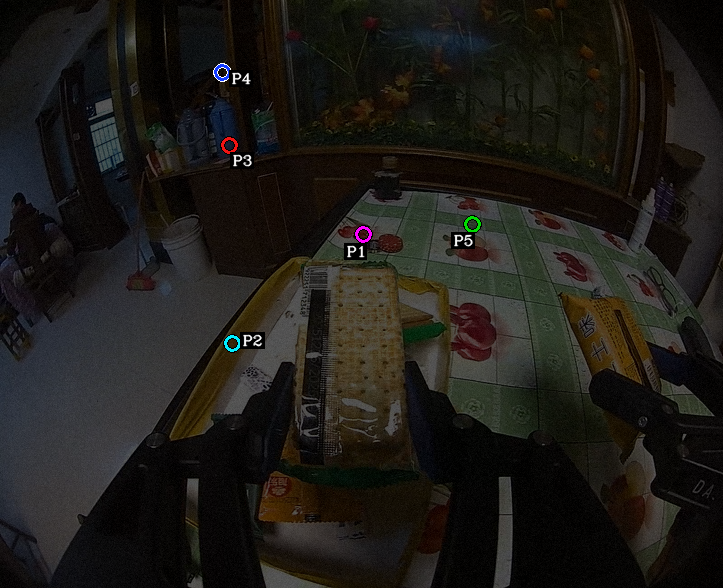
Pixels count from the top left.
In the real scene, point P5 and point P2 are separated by 0.46 metres, point to point.
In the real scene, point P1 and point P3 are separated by 1.28 metres, point to point.
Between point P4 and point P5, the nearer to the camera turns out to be point P5.
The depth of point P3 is 1.28 metres.
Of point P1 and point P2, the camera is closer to point P2.
